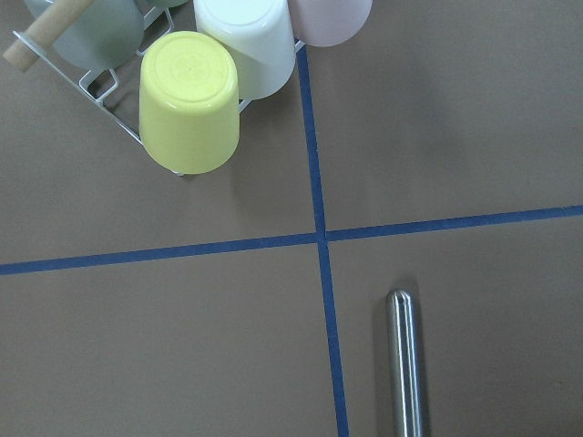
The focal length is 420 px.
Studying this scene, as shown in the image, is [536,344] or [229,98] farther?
[536,344]

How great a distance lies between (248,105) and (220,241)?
5.33 inches

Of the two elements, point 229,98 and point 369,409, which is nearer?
point 229,98

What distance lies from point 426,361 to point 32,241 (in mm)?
387

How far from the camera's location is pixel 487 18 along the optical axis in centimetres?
42.2

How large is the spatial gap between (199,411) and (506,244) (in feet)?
1.07

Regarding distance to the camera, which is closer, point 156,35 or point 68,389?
point 68,389

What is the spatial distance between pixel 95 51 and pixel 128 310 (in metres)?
0.23

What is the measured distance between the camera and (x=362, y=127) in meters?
0.41

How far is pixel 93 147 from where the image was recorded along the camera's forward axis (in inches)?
16.07

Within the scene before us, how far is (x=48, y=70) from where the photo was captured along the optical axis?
1.360 feet

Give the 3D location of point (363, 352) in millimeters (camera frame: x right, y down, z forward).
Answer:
(67, 122, 393)

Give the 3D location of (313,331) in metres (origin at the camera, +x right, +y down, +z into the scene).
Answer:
(0.020, 0.103, 0.394)

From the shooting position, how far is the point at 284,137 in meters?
0.41

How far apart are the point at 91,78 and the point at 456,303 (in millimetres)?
408

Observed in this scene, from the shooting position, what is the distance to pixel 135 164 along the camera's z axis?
0.41 m

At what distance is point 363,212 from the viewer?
1.327 ft

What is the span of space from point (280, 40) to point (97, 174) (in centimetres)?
23.0

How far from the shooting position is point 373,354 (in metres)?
0.39

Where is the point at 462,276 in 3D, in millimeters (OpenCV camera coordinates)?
(161, 52, 400)

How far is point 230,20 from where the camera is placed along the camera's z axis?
0.847ft
